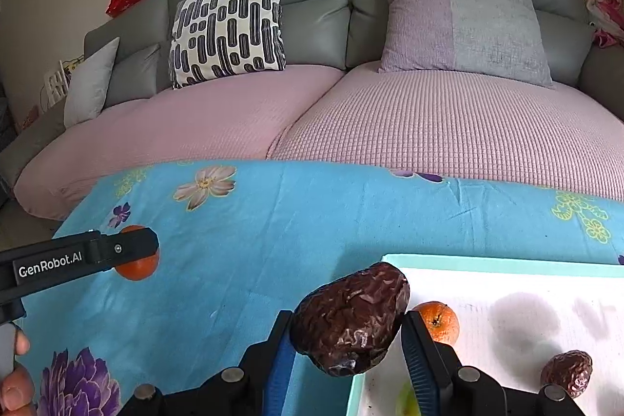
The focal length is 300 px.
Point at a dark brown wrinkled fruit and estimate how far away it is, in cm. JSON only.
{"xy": [346, 323], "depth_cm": 10.0}
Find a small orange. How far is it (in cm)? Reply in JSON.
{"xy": [438, 316], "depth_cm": 16.4}
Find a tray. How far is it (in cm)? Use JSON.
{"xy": [522, 312], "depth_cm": 18.4}
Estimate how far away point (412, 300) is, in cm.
20.3
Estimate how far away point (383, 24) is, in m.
0.64
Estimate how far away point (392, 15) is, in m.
0.54
